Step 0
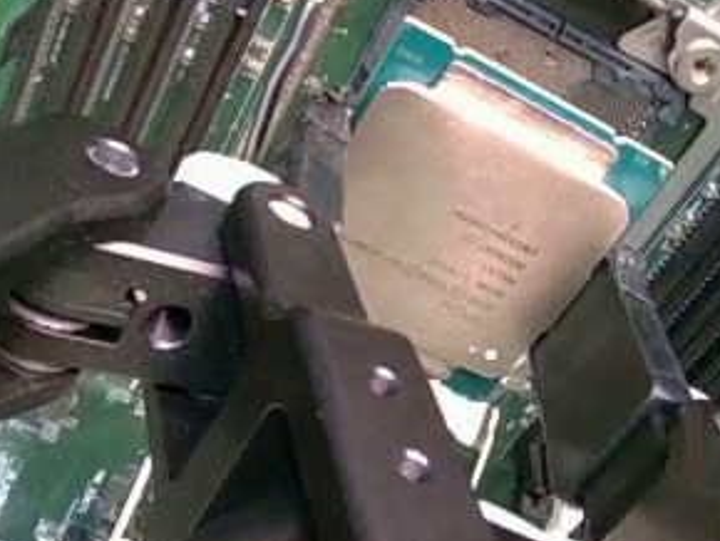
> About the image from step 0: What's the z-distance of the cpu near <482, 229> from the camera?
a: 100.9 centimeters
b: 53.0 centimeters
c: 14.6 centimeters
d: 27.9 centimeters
c: 14.6 centimeters
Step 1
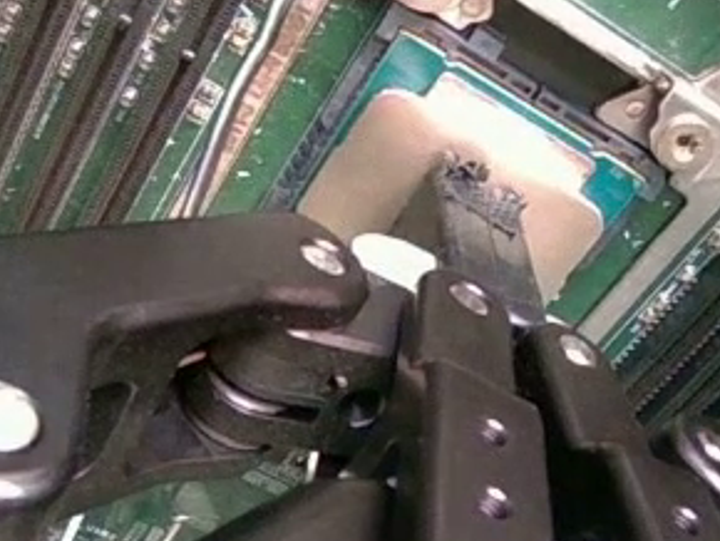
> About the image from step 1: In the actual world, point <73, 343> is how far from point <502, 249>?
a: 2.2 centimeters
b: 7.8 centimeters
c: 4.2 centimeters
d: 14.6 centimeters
b: 7.8 centimeters
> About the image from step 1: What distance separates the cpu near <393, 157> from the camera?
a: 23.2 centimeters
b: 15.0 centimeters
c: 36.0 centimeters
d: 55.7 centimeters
b: 15.0 centimeters
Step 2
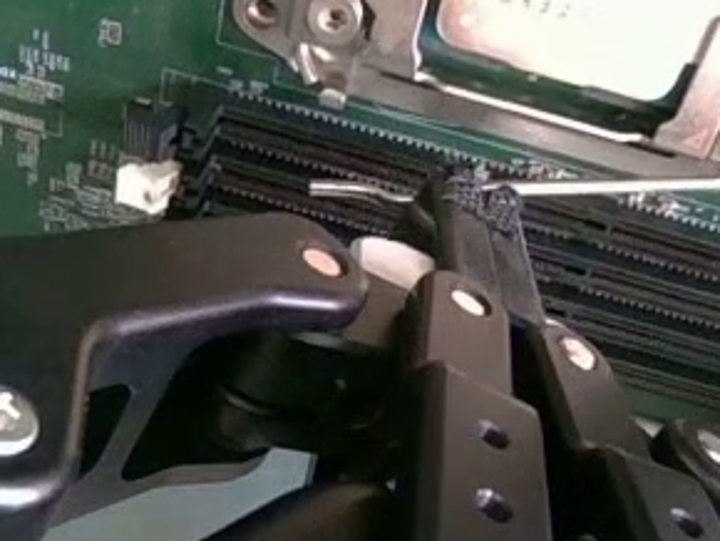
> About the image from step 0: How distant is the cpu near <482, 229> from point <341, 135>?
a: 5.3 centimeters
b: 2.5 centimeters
b: 2.5 centimeters
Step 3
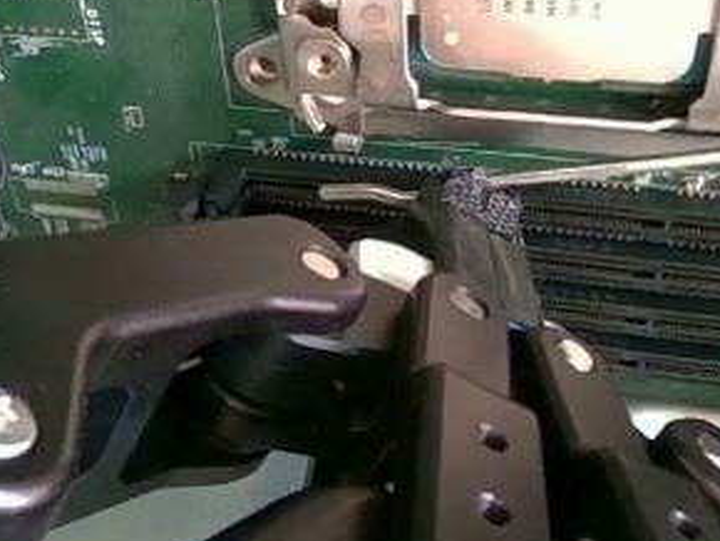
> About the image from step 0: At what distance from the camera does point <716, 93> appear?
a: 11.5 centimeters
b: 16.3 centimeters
b: 16.3 centimeters
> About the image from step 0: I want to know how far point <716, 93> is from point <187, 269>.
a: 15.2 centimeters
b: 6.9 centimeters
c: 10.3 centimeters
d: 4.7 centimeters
c: 10.3 centimeters
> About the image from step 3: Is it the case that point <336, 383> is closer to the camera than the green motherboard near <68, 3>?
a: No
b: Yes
b: Yes
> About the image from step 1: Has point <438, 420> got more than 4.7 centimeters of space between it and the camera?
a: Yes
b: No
a: Yes
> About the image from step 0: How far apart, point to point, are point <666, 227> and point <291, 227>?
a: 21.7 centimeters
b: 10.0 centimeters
b: 10.0 centimeters
